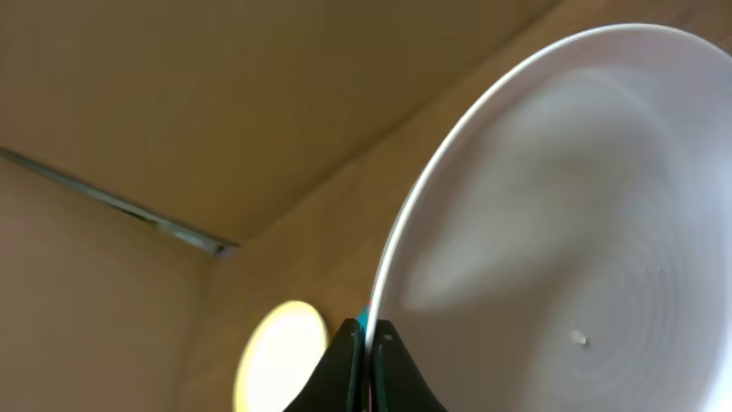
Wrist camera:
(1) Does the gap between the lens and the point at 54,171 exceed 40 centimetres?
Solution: Yes
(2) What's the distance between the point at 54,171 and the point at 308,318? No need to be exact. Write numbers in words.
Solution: Fifty-six centimetres
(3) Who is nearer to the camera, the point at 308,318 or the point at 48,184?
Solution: The point at 308,318
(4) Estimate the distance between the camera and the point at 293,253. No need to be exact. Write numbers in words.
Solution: Sixty-nine centimetres
